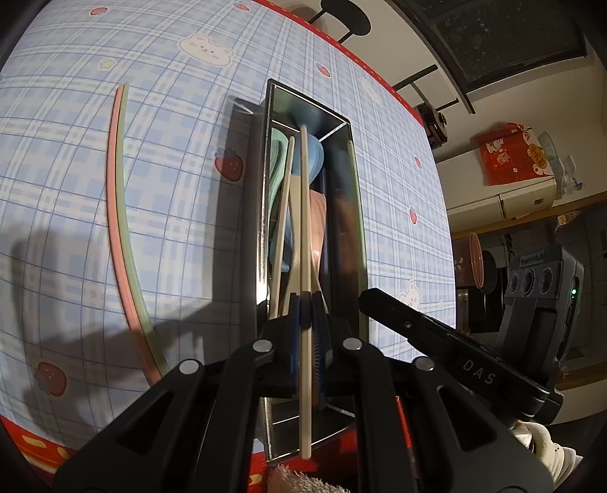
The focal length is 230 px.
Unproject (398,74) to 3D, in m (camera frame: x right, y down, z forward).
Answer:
(0.561, -0.997, 1.030)

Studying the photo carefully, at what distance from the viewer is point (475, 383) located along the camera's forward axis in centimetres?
7.3

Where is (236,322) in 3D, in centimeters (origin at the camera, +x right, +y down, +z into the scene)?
(-4.6, 5.4, 15.0)

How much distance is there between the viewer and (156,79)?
13.4 cm

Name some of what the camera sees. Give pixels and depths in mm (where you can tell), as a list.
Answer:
- long steel utensil tray [262,236]: 130 mm
- tabletop [76,212]
- green chopstick [123,212]: 112 mm
- loose cream chopstick [283,212]: 156 mm

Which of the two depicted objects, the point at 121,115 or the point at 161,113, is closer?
the point at 121,115

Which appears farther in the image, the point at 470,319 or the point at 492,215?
the point at 470,319

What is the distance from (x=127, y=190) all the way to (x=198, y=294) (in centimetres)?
8.4

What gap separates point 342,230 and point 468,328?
11.689 ft

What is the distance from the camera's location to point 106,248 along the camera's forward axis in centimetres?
10.4

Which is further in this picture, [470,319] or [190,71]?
[470,319]

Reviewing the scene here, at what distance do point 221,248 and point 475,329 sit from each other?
3.641 meters

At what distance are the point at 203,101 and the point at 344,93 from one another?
237 millimetres

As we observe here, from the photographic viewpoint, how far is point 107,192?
0.349 feet

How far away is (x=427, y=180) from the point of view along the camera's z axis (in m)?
0.442

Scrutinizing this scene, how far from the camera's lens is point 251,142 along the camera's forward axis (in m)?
0.179

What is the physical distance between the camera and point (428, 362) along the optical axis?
0.066 m

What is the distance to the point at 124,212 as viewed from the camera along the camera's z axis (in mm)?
113
